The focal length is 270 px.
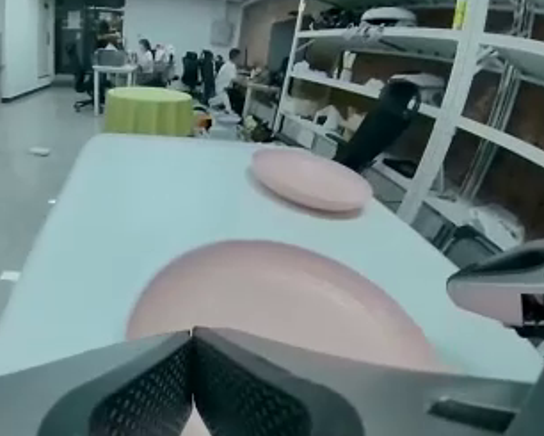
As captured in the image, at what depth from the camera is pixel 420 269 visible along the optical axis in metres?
0.42

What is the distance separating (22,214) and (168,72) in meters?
4.75

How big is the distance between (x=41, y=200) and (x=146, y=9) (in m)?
5.41

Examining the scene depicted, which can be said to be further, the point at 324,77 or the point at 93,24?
the point at 93,24

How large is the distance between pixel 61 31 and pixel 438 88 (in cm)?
713.5

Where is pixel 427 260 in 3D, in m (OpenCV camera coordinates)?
(0.262, 0.072, 0.446)

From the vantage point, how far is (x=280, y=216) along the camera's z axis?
1.432ft

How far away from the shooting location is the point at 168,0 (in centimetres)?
444.7

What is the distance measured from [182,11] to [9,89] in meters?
4.02

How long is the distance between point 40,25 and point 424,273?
7.26 m

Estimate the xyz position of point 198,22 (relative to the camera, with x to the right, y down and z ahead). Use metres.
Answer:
(-1.429, -4.392, 4.955)

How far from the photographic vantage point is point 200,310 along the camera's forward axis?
0.23 metres

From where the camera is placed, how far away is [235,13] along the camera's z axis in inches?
201.60

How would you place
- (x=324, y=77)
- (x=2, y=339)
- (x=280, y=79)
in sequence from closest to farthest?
(x=2, y=339) < (x=324, y=77) < (x=280, y=79)

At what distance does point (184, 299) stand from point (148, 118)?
1572 mm

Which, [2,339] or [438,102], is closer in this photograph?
[2,339]

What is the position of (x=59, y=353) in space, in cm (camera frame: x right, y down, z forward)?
(-16.1, 11.5, 16.0)

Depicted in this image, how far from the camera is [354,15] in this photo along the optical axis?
6.505 feet

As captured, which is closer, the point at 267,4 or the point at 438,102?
the point at 438,102

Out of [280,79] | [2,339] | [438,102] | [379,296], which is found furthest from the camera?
[280,79]

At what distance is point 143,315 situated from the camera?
19.1 centimetres

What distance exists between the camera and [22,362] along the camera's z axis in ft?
0.46

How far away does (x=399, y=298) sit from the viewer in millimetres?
347
